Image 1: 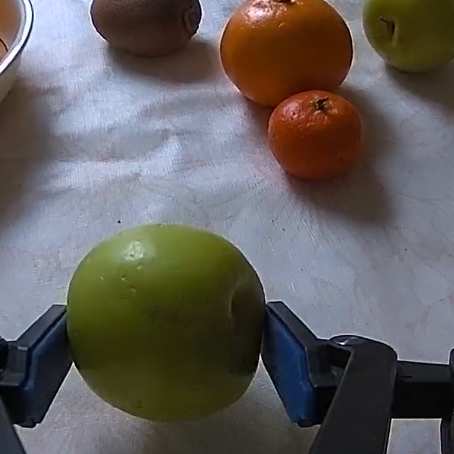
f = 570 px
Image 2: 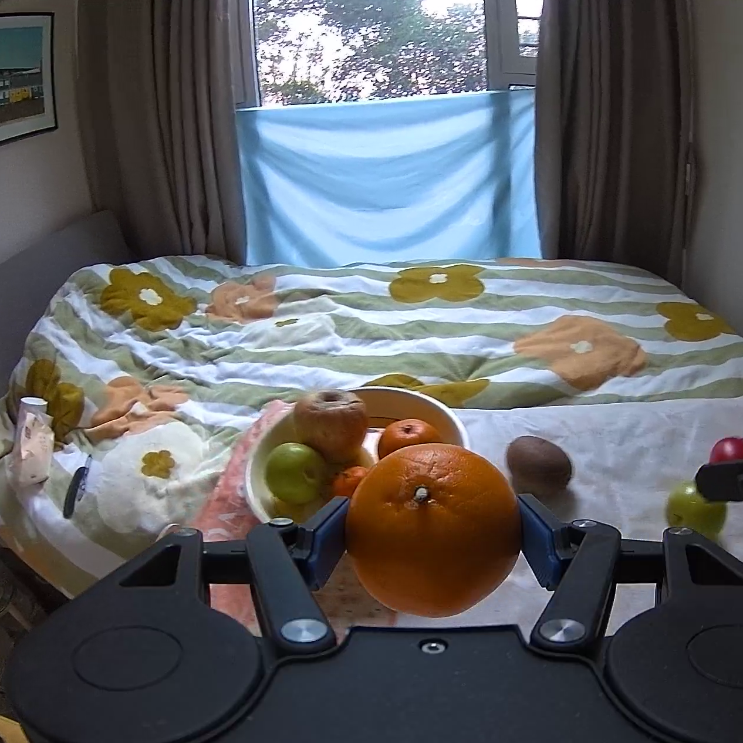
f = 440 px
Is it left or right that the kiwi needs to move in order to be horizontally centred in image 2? left
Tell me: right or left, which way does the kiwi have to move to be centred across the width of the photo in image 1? right
